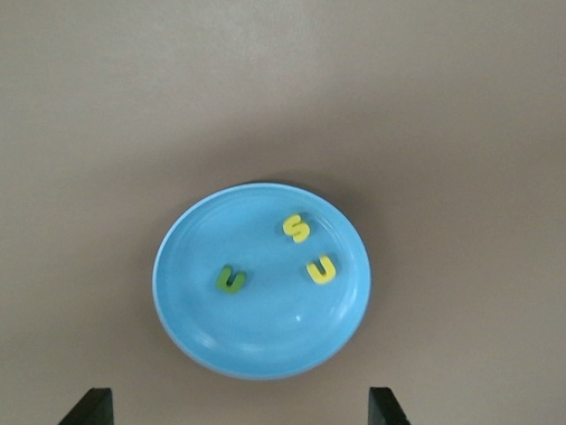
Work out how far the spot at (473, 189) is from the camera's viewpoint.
The camera is 40 cm from the spot at (473, 189).

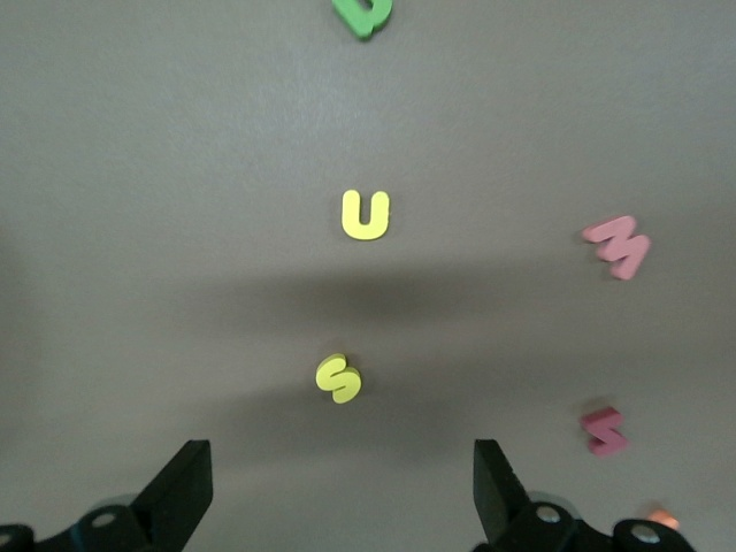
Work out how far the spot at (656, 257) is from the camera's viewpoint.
The camera is 25 cm from the spot at (656, 257).

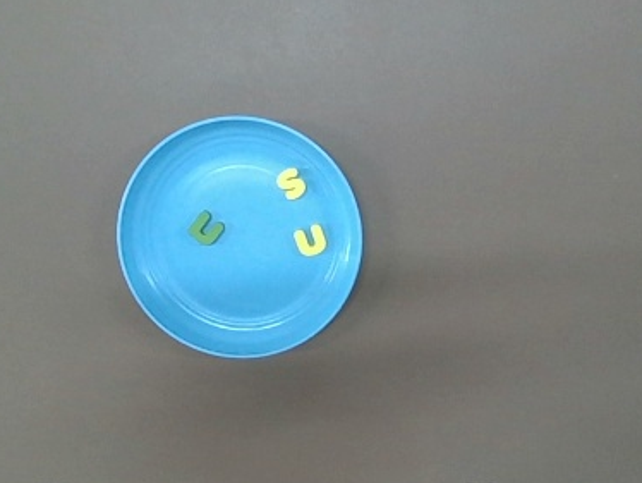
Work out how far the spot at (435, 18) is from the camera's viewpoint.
The camera is 53 cm from the spot at (435, 18).

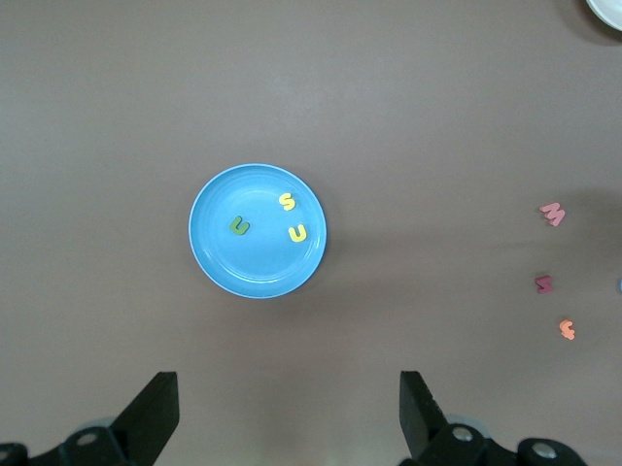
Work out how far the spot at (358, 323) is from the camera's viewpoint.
The camera is 59 cm from the spot at (358, 323).

